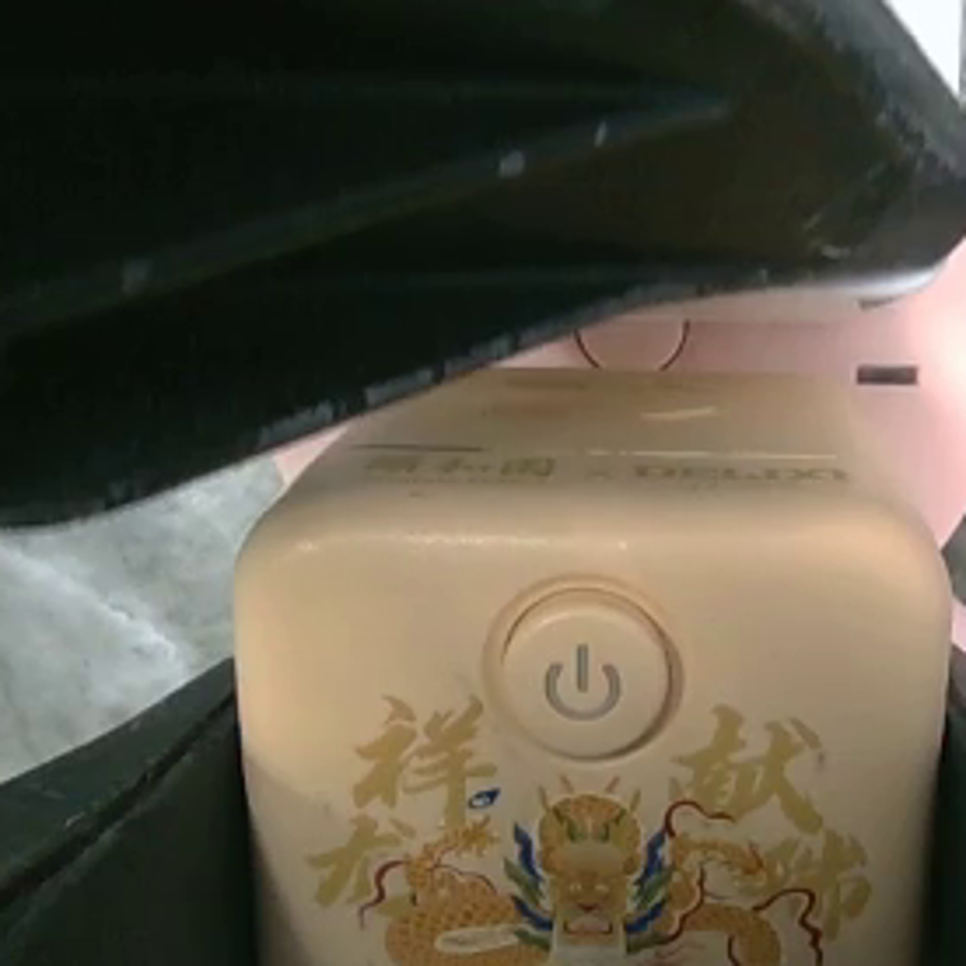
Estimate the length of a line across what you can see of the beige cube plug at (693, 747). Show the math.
Actual size ≈ 5.4 cm
Edges: (247, 740), (937, 752)
Size in pixels = √((937 − 247)² + (752 − 740)²) = 690 px
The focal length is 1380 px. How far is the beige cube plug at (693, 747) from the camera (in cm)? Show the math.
Depth = focal length × actual size / size in pixels = 1380 × 5.4 / 690 = 10.8 cm
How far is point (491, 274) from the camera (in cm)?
9.6
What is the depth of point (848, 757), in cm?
10.6
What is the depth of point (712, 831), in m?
0.108
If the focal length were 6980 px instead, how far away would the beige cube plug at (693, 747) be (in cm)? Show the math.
Depth = focal length × actual size / size in pixels = 6980 × 5.4 / 690 = 54.6 cm
